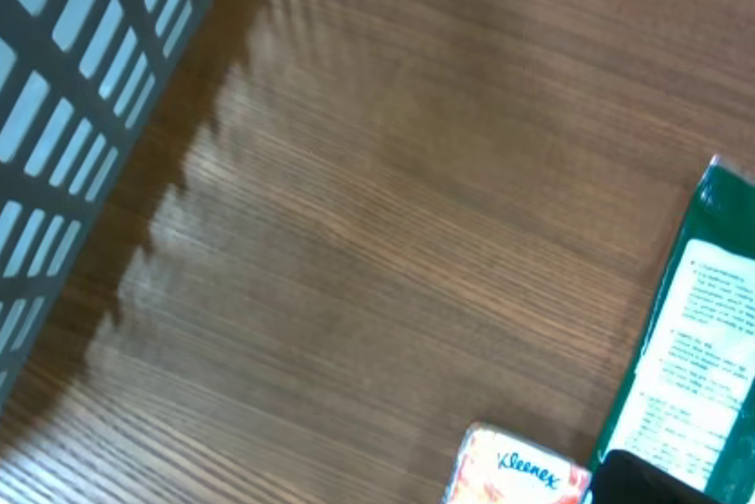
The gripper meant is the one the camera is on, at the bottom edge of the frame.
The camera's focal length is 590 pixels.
Input: What distance is the green package from the robot's fingertips? (in cm) Just the number.
Output: 28.4
